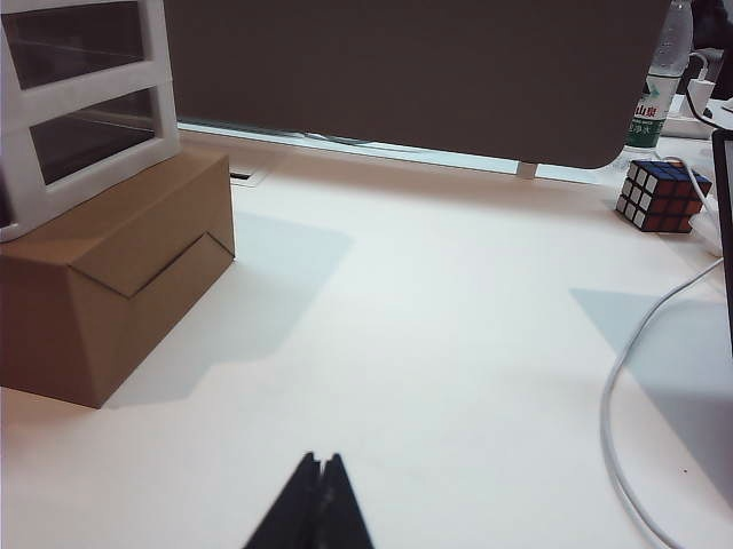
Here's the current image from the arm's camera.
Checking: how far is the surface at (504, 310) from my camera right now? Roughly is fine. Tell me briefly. Somewhere near 41 centimeters.
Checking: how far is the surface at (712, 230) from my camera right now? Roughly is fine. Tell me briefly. Somewhere near 53 centimeters.
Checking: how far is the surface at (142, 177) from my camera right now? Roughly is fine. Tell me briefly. Somewhere near 33 centimeters.
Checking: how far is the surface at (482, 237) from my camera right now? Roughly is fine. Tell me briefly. Somewhere near 51 centimeters.
